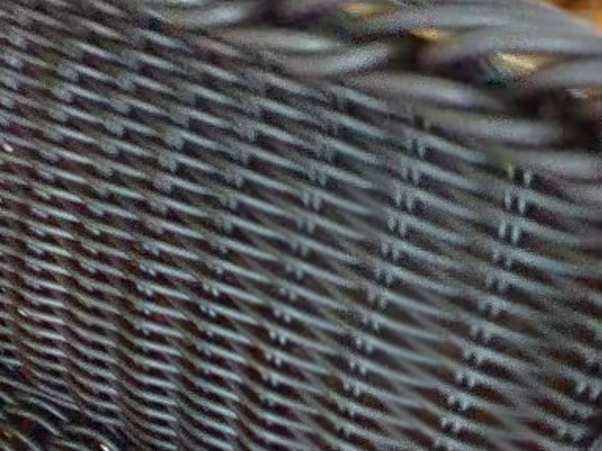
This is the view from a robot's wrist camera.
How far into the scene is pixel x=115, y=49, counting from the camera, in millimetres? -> around 335 mm
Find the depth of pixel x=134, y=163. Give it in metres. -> around 0.337 m
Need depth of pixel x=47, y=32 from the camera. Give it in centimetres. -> around 34.8 cm
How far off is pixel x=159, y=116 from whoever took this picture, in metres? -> around 0.329 m
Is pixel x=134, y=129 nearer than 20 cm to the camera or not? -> no
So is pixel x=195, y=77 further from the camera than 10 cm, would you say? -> yes
